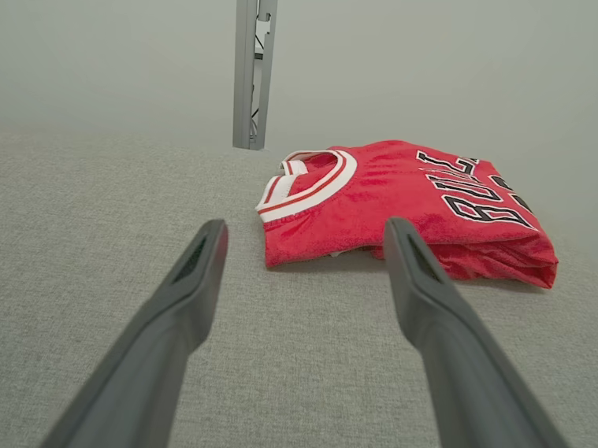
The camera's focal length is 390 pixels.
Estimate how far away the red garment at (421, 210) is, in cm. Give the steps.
Real size ~ 22.4 cm
Edge pixels: (261, 198), (536, 219)
Apparent size = sqrt((536 - 261)**2 + (219 - 198)**2) = 276 px
Depth = focal length * real size / apparent size = 390 * 22.4 / 276 = 31.7 cm
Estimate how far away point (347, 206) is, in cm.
30.4
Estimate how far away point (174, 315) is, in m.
0.076
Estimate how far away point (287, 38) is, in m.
0.733
